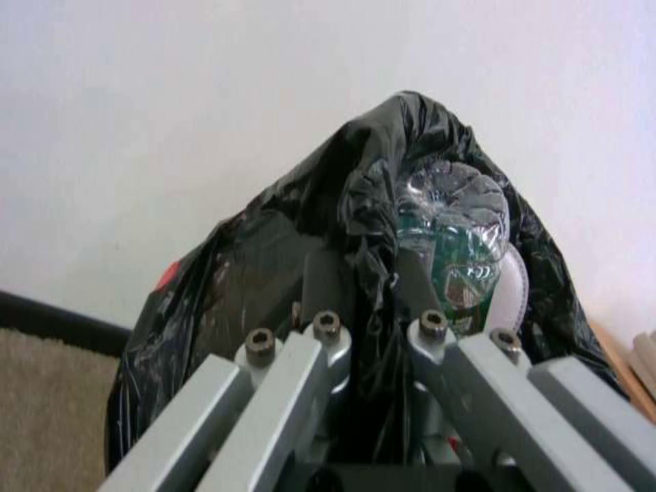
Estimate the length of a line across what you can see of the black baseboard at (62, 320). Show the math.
True size ≈ 4.0 cm
Opposite edges: (57, 338), (66, 311)
Apparent size = √((66 - 57)² + (338 - 311)²) = 28 px
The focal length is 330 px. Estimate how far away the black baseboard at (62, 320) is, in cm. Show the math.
Distance from the camera = focal length · true size / apparent size = 330 · 4.0 / 28 = 47.1 cm
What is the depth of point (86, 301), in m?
0.476
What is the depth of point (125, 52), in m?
0.315
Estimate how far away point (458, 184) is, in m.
0.147
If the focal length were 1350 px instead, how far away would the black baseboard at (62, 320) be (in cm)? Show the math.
Distance from the camera = focal length · true size / apparent size = 1350 · 4.0 / 28 = 192.9 cm
